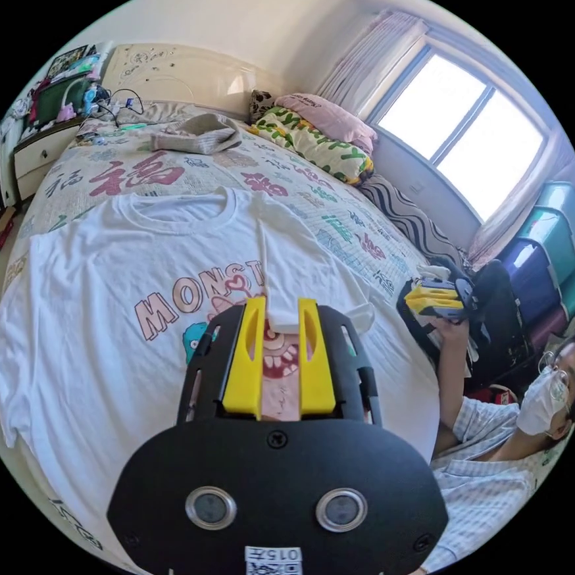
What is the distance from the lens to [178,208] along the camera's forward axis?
27.2cm

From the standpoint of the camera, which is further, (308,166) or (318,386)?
(308,166)

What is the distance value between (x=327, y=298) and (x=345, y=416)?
0.263 meters

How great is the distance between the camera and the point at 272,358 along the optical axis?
8.05 inches

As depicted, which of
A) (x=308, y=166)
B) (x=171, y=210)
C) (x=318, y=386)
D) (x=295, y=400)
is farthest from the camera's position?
(x=308, y=166)

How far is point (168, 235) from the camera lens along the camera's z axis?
23.1 cm

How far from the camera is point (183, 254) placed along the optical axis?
0.742ft

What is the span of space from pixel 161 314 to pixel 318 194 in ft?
2.135

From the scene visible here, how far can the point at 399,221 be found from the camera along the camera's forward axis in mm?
1202

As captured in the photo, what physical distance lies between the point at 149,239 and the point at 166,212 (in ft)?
0.238

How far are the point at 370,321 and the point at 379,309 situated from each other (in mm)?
70

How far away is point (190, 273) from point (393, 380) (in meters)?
0.376

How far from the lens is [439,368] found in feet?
1.190

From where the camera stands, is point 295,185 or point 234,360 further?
point 295,185

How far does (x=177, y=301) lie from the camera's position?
0.190m

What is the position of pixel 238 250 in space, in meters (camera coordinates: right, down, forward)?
(-0.076, -0.057, 0.278)

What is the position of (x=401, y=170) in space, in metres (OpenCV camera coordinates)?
(1.062, -1.095, 1.316)

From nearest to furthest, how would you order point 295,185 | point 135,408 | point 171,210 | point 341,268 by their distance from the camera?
point 135,408 < point 171,210 < point 341,268 < point 295,185

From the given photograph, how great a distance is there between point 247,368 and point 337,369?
3.8cm

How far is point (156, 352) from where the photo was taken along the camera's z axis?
5.87 inches

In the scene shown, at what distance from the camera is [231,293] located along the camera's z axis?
0.749ft

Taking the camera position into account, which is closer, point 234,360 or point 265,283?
point 234,360

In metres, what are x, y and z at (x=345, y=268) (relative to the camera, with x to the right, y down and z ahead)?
(0.130, -0.044, 0.397)
